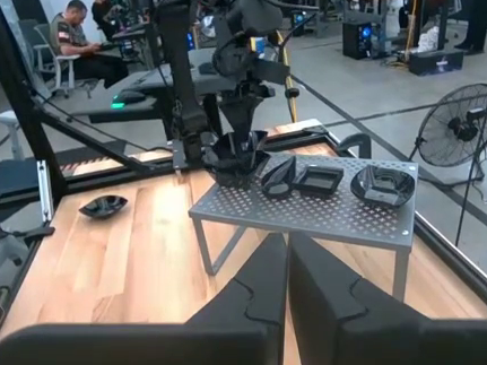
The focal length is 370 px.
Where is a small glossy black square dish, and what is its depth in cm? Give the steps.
Pixel: (316, 182)
Edge pixels: (296, 179), (338, 183)
Apparent span = √((338 − 296)² + (183 − 179)²) = 42 px
True span ≈ 6.3 cm
Depth = focal length × true span / apparent span = 370 × 6.3 / 42 = 55.5 cm
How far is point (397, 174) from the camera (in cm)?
52.7
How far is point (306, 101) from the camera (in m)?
3.769
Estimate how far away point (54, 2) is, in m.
4.905
